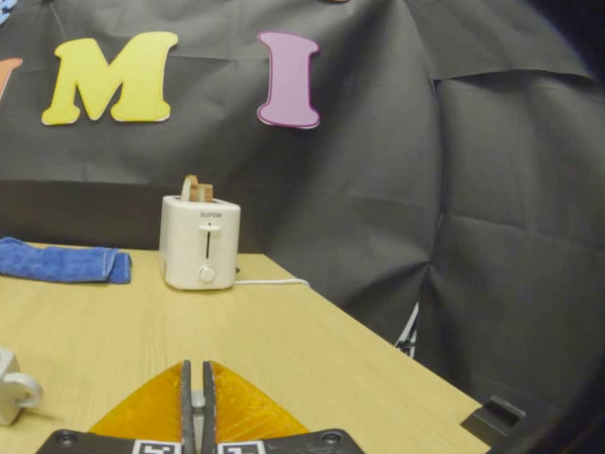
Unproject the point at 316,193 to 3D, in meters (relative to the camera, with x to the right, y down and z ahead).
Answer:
(0.036, -0.091, 0.718)

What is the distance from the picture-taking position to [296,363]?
0.945 feet

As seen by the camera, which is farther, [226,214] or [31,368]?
[226,214]

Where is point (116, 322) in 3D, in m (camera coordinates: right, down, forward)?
(-0.214, 0.130, 0.291)

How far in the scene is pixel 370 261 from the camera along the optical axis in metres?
0.74

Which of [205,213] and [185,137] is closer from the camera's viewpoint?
[205,213]

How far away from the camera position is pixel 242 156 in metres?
0.65

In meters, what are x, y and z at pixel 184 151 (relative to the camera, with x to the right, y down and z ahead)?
(-0.246, -0.194, 0.606)

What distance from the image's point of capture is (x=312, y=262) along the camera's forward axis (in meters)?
0.76

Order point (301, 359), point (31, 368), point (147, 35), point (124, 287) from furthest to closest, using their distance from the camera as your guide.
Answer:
1. point (147, 35)
2. point (124, 287)
3. point (301, 359)
4. point (31, 368)

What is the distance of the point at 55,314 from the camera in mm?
259

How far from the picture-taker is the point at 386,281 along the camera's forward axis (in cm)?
74.4

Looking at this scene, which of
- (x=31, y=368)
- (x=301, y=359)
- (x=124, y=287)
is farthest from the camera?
(x=124, y=287)

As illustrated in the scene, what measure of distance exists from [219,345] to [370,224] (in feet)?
1.72

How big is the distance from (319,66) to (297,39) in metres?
0.09

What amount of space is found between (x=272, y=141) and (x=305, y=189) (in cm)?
14.7

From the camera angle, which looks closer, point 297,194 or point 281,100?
point 281,100

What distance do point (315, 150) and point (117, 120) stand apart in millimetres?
455

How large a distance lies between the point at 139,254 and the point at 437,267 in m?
0.72

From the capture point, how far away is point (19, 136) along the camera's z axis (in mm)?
449

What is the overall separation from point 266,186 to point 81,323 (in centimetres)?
51.9

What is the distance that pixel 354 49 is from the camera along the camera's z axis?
634 millimetres

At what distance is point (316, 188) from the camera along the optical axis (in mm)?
715
